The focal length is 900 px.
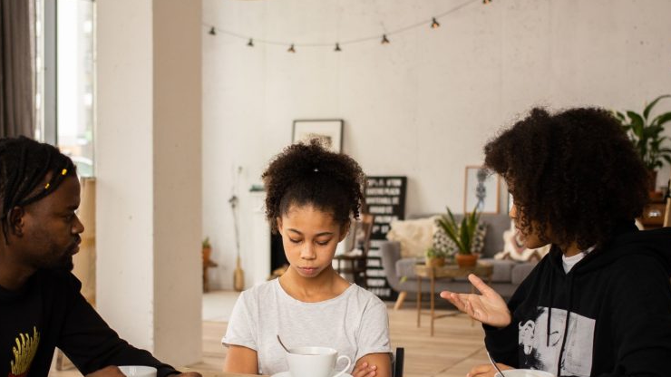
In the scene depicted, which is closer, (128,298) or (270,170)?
(270,170)

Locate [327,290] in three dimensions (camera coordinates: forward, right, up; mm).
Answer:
(2171, -19, -246)

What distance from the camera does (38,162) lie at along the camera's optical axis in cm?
152

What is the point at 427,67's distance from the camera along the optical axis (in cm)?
868

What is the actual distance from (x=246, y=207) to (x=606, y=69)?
12.3 ft

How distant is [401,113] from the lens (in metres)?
8.77

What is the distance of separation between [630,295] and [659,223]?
608 centimetres

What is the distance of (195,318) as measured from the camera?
504cm

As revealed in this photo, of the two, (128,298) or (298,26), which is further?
(298,26)

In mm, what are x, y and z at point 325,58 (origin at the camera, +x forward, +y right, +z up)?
(9083, -105, 1307)

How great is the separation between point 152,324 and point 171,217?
23.0 inches

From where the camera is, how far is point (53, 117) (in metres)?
7.68

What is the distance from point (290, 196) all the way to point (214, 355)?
140 inches

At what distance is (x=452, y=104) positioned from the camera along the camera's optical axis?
28.1ft

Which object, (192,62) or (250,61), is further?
(250,61)

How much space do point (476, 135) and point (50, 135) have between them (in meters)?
3.84

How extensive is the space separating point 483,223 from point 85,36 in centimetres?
393

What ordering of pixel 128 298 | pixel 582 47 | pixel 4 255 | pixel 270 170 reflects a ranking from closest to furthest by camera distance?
pixel 4 255
pixel 270 170
pixel 128 298
pixel 582 47

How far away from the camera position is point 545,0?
8.25 meters

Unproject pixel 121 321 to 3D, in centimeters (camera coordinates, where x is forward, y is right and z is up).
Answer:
(476, -113, -70)

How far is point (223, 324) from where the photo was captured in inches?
274

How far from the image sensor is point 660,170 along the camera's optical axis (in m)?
7.92

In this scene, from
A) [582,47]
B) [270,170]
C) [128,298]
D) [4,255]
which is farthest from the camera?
[582,47]
